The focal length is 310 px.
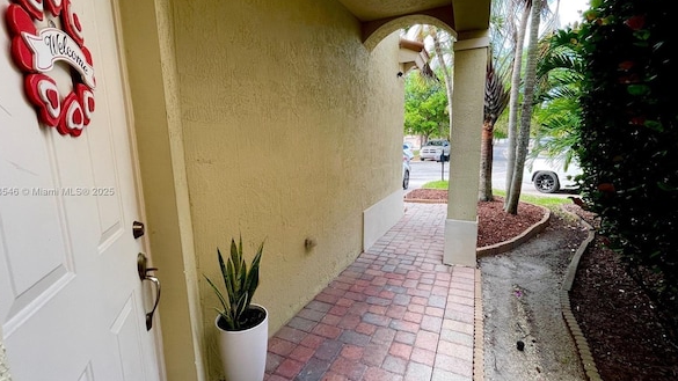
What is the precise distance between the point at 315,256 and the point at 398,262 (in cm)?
140

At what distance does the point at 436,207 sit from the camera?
7.11 meters

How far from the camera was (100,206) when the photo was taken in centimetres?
100

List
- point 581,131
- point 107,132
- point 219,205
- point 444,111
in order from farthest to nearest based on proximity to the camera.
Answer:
point 444,111
point 581,131
point 219,205
point 107,132

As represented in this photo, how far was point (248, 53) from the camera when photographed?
2.07 m

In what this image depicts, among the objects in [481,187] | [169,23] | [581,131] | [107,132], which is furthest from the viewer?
[481,187]

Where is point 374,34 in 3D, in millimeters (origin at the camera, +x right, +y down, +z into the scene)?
(456, -2003, 3980)

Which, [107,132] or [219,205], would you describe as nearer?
[107,132]

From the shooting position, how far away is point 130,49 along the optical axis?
4.27 feet

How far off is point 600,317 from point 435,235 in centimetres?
247

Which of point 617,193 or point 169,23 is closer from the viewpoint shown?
point 169,23

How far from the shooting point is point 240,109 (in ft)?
6.67

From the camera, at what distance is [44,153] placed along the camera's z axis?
0.73 metres

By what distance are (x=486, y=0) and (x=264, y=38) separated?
2147 millimetres

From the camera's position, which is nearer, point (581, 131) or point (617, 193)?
point (617, 193)

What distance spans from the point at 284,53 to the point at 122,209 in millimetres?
1761

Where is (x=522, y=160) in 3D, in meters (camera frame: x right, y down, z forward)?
(3.27, -0.54, 5.57)

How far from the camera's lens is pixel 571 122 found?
4.26m

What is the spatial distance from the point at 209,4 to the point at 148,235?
133cm

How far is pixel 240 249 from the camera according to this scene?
184cm

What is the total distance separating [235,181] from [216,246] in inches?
17.0

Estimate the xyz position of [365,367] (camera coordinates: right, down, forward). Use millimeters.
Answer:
(180, 1217, 2114)

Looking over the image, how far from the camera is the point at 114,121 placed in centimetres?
117
